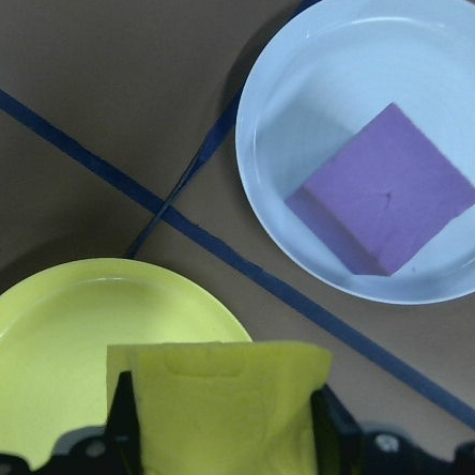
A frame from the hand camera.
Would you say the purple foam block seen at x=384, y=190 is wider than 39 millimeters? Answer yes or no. yes
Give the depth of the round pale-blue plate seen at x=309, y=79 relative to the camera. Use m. 0.298 meters
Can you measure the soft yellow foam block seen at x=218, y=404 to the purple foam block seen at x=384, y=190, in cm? 13.6 centimeters
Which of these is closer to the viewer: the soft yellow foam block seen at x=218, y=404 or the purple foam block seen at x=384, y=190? the soft yellow foam block
